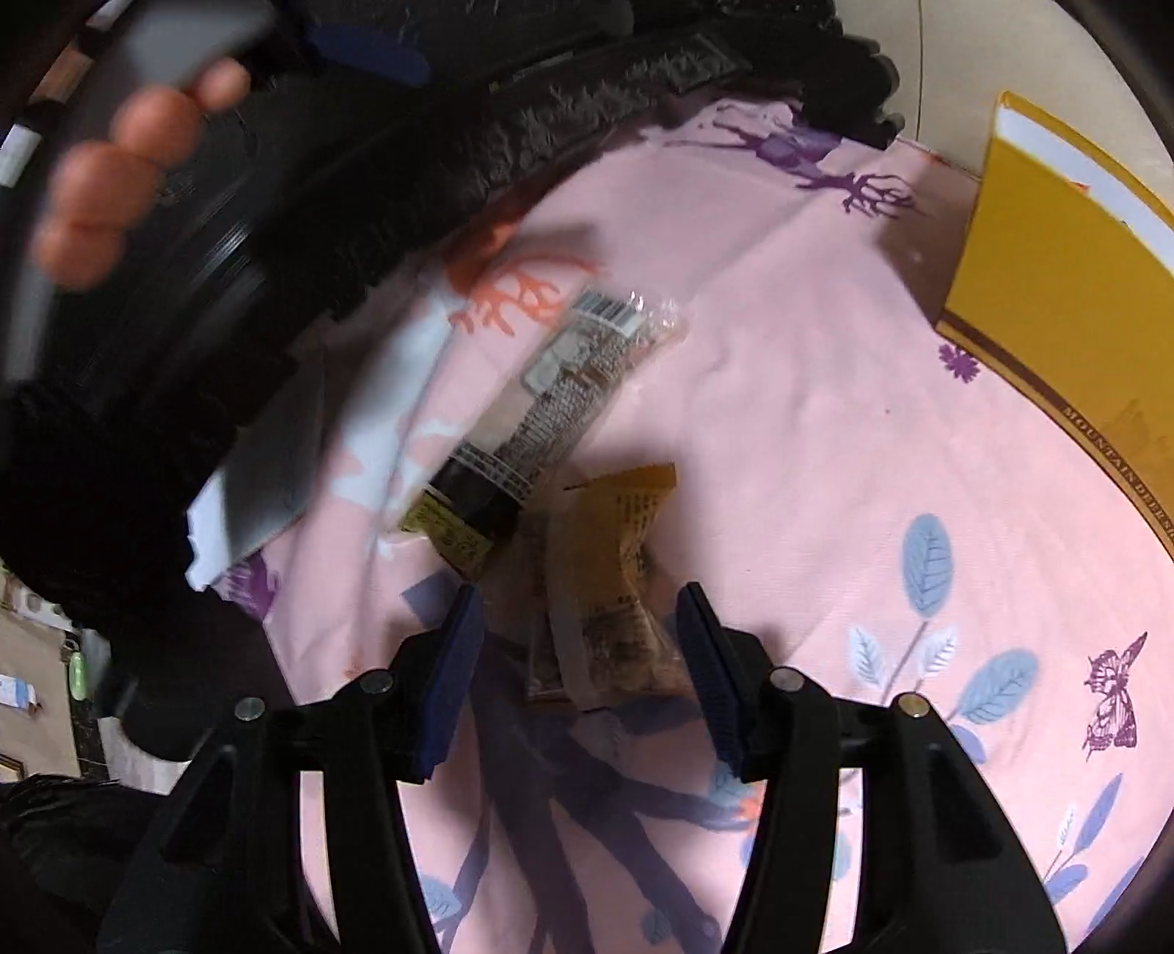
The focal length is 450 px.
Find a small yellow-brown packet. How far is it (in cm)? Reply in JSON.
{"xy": [613, 650], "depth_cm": 14.1}
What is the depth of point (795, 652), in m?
0.143
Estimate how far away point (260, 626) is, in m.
0.213
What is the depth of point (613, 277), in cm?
25.2
